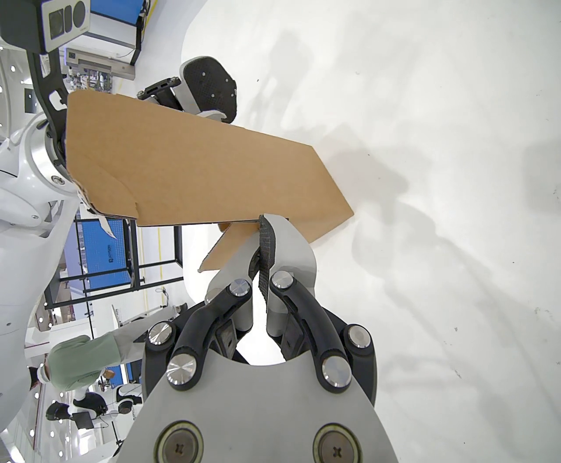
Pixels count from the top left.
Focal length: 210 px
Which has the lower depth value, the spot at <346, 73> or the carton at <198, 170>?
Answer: the carton at <198, 170>
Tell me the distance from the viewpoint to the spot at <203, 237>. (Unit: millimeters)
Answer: 423 millimetres
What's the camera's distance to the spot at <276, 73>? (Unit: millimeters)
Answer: 229 millimetres
